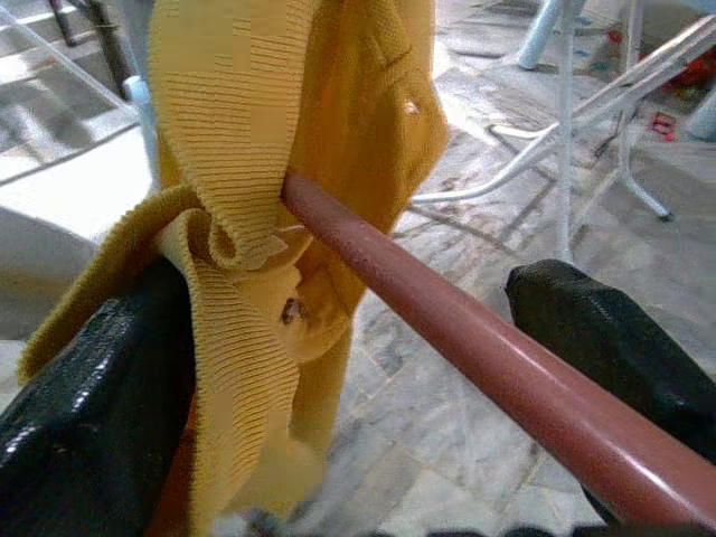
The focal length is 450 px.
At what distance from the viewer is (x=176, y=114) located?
0.260 ft

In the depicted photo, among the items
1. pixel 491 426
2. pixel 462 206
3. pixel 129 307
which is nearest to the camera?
pixel 129 307

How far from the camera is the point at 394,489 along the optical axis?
0.813 metres

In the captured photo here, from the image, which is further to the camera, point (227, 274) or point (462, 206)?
point (462, 206)

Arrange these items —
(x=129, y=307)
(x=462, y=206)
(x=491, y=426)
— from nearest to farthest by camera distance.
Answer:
(x=129, y=307) → (x=491, y=426) → (x=462, y=206)

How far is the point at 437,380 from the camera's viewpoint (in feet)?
3.082

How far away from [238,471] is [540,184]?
1422mm

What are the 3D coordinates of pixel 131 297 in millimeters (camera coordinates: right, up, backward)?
(-34, -5, -68)

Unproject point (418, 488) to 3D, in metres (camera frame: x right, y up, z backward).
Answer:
(0.111, -0.411, -0.817)

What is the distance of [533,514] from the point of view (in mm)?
806

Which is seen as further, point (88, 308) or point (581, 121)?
point (581, 121)

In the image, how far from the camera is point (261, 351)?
83 mm

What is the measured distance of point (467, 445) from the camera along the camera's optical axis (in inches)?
34.09

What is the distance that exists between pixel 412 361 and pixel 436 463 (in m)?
0.205

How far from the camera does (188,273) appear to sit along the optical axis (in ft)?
0.233

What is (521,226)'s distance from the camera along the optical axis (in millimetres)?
1241

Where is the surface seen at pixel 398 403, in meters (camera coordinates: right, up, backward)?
(0.082, -0.283, -0.905)

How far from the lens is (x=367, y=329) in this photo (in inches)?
39.27

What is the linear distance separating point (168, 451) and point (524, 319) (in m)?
0.067

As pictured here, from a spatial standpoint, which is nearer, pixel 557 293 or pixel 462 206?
pixel 557 293

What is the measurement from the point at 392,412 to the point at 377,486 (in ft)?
0.450

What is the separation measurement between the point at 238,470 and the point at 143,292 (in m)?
0.037
